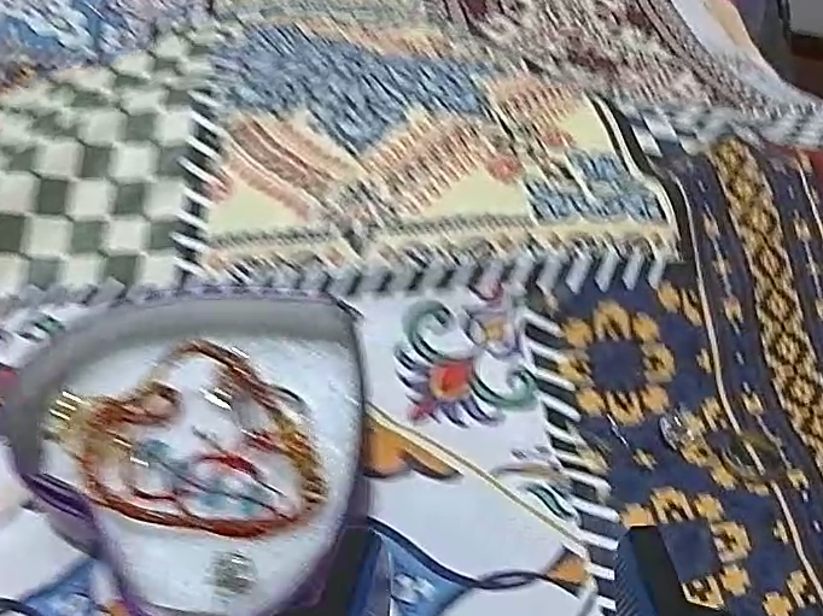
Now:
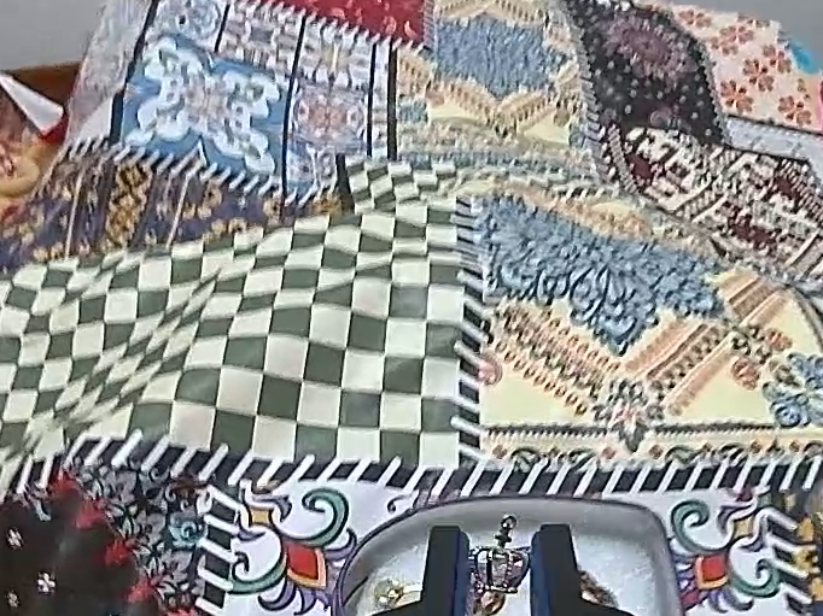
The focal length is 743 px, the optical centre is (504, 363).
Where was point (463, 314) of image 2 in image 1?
[194, 132]
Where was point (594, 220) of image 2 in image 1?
[379, 42]
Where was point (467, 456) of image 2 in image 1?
[186, 271]
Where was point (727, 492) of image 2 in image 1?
[474, 293]
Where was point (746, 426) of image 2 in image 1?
[497, 221]
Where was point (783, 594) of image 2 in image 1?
[542, 406]
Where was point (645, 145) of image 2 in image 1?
out of view
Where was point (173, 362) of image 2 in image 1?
out of view
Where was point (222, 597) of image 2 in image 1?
out of view
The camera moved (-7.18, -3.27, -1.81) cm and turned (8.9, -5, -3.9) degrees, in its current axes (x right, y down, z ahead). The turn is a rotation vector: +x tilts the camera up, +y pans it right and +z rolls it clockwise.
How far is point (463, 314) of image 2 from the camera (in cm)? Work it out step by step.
Same point in image 1: (194, 132)
Lens distortion: too large to triangulate
Depth ~ 28.5 cm
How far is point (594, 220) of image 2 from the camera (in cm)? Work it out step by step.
Same point in image 1: (379, 42)
Lens distortion: too large to triangulate
Depth ~ 41.0 cm
